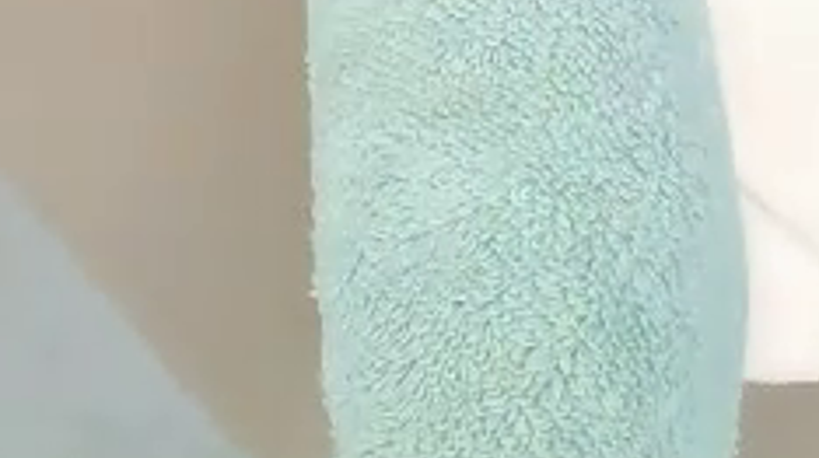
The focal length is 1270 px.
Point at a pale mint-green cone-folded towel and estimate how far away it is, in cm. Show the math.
Pixel: (530, 274)
Opposite edges: (322, 365), (740, 325)
Span in pixels = sqrt((740 - 322)^2 + (365 - 325)^2) = 420 px
Real span: about 4.6 cm
Distance from the camera = focal length * real span / span in pixels = 1270 * 4.6 / 420 = 13.9 cm
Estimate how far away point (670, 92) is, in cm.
13.5
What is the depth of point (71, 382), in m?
1.528
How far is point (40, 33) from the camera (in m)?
0.471
